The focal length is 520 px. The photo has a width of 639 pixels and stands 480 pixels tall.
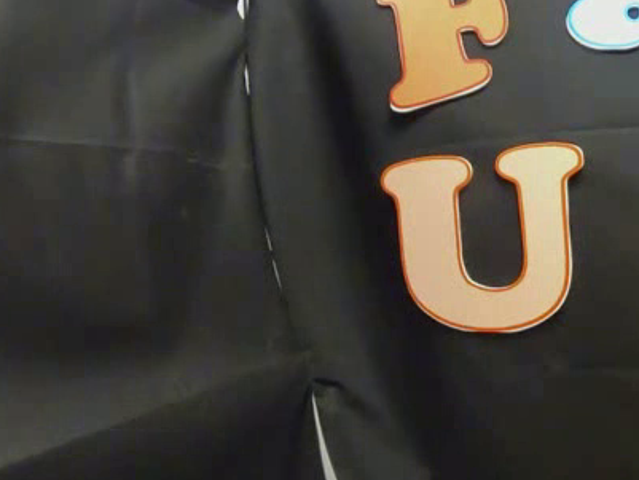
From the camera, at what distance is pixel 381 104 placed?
82.5cm

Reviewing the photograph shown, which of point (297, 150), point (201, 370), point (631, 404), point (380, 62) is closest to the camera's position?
point (631, 404)

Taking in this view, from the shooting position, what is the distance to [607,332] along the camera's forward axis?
0.610 meters

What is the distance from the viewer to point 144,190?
73.5 cm

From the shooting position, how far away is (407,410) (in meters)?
0.880

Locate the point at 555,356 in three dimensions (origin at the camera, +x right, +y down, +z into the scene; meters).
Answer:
(0.340, 0.195, 0.667)

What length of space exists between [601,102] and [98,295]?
2.424 ft

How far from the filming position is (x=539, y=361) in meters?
0.684

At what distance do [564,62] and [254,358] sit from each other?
28.28 inches

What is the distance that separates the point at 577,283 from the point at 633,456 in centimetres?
32.4

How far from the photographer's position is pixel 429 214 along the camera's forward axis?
77.7cm

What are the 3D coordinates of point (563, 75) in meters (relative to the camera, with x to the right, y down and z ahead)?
(0.327, -0.281, 0.640)

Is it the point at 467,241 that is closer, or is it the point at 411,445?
the point at 467,241

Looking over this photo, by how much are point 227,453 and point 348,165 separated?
57.4 cm

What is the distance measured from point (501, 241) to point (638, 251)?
0.660 ft

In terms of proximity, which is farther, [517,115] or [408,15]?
[408,15]

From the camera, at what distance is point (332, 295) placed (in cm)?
90.5

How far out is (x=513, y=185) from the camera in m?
0.684

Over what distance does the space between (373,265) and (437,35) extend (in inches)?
17.80

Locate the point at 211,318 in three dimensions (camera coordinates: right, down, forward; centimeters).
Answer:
(-17.8, 13.2, 79.6)

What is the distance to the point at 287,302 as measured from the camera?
0.950 meters

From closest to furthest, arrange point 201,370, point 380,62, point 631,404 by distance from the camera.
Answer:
point 631,404, point 201,370, point 380,62

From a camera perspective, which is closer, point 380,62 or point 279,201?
point 380,62
